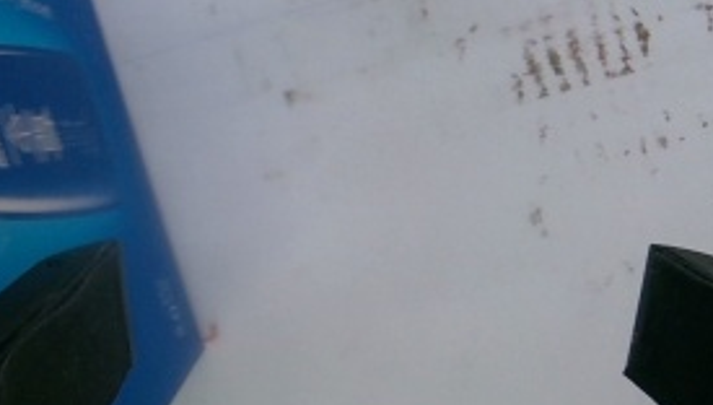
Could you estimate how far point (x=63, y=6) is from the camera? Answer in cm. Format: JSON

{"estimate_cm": 24.2}

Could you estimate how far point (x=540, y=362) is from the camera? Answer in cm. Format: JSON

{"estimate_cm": 32.0}

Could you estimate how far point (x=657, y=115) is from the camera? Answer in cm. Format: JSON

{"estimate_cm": 30.3}

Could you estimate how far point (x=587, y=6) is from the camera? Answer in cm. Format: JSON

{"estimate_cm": 29.3}

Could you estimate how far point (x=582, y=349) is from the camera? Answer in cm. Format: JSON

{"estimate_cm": 32.1}

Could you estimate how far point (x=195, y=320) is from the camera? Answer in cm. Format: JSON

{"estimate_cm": 30.7}

